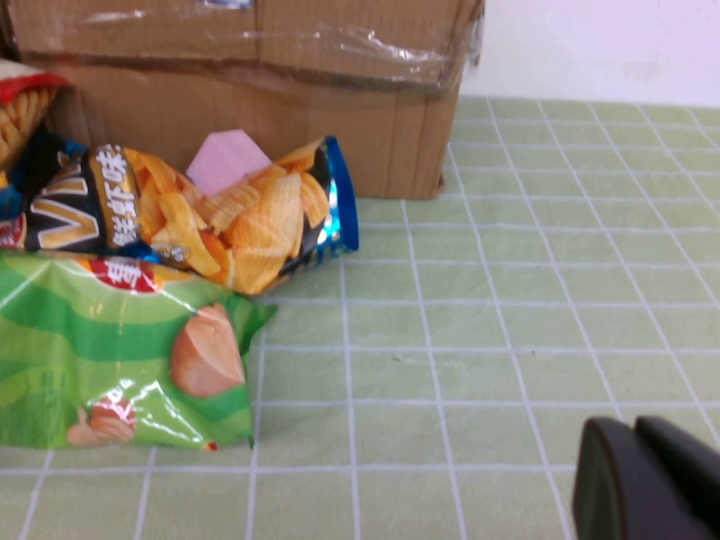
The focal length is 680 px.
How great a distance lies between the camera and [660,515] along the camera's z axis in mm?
85

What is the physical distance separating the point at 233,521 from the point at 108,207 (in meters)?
0.18

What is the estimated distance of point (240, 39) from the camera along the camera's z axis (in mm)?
426

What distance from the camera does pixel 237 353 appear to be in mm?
340

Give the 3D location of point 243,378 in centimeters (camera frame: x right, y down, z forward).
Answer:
(-5.7, 4.7, 33.9)

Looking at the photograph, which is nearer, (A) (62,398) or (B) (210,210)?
(A) (62,398)

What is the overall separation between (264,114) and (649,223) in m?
0.31

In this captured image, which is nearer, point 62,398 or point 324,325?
point 62,398

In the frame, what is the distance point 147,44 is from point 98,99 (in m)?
0.06

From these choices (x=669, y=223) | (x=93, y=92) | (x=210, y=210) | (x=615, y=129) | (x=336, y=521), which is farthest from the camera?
(x=615, y=129)

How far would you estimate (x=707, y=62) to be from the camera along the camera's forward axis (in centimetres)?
67.6

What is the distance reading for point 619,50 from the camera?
0.67 m

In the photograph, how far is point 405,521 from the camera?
13.06 inches

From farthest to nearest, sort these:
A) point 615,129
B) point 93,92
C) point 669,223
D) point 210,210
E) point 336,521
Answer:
1. point 615,129
2. point 669,223
3. point 93,92
4. point 210,210
5. point 336,521

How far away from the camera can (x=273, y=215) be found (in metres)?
0.40

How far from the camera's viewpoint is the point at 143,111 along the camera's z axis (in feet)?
1.54

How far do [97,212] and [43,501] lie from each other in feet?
0.50

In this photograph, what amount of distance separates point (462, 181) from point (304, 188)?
19.8 centimetres

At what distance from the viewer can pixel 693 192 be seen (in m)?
0.58

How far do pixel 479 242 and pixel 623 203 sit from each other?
0.466 feet

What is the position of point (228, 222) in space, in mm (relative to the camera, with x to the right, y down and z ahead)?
(-75, -36, 394)

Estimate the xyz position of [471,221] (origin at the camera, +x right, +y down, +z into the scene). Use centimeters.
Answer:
(8.7, -4.8, 51.9)

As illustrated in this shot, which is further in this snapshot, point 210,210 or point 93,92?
point 93,92
